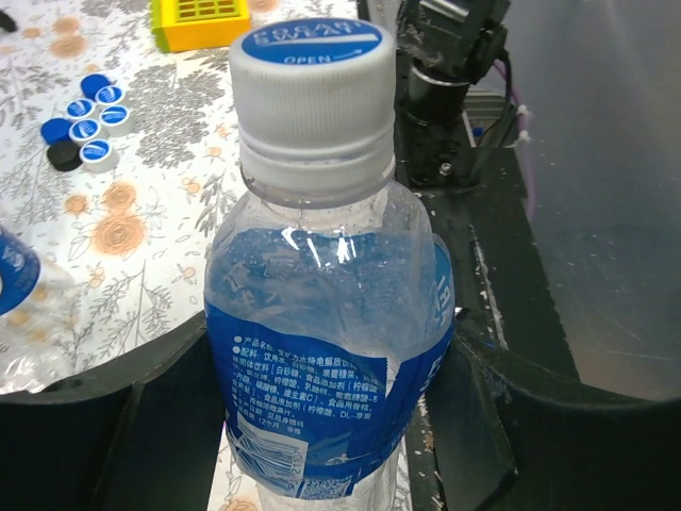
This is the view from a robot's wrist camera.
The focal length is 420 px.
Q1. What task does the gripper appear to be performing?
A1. Handling a capped plastic bottle

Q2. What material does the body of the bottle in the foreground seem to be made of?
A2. It seems to be made of clear, flexible plastic.

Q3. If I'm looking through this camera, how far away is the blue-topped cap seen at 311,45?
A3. 6.9 cm from the camera.

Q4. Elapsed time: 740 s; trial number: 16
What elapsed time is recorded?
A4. 740 s

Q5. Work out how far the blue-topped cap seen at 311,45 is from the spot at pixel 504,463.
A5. Estimated: 7.8 cm.

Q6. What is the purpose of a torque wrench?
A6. A torque wrench is used to tighten a fastener to a specified torque.

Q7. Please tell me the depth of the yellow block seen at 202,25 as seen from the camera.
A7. Looks like 46.5 cm.

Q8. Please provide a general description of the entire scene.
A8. Two dark gripper fingers are positioned on either side of a clear bottle with a blue label and a white cap. Behind it is a surface with a floral pattern, on which several loose caps and a yellow object can be seen. Black mechanical equipment and a plain grey surface occupy the right side.

